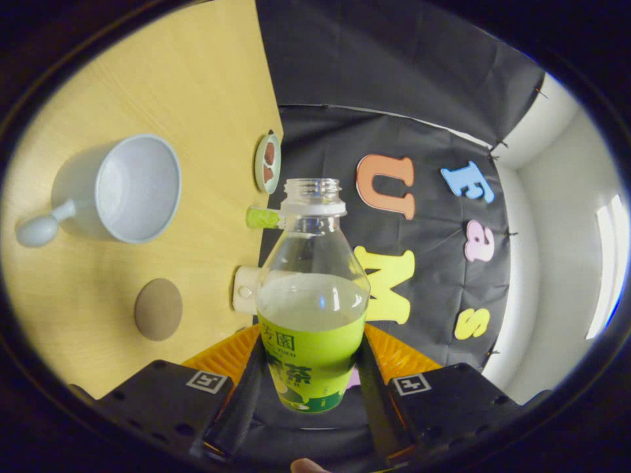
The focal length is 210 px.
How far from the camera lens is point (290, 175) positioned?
31.03 inches

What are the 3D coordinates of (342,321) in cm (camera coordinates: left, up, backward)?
(-1.3, -4.7, -9.5)

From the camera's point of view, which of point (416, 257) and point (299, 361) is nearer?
point (299, 361)

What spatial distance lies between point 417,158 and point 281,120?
674mm

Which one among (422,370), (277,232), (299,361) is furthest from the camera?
(277,232)

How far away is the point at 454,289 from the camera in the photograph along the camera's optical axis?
0.76 metres

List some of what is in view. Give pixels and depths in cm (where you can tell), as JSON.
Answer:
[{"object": "cup", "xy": [126, 189]}, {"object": "open bottle", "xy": [311, 296], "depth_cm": 9.6}]

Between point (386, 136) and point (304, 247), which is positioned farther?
point (386, 136)

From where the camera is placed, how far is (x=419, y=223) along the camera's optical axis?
800 mm

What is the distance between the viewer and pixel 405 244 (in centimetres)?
77.7

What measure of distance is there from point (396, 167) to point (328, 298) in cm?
90.5

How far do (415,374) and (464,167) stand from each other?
49.09 inches

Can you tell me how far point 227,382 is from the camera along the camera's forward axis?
64mm

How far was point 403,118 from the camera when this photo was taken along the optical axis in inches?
35.33

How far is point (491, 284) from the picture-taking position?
77.6cm

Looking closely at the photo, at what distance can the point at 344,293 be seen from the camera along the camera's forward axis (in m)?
0.10

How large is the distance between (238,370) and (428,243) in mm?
870

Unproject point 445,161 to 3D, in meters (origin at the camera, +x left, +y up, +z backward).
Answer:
(-0.682, 0.457, -0.886)
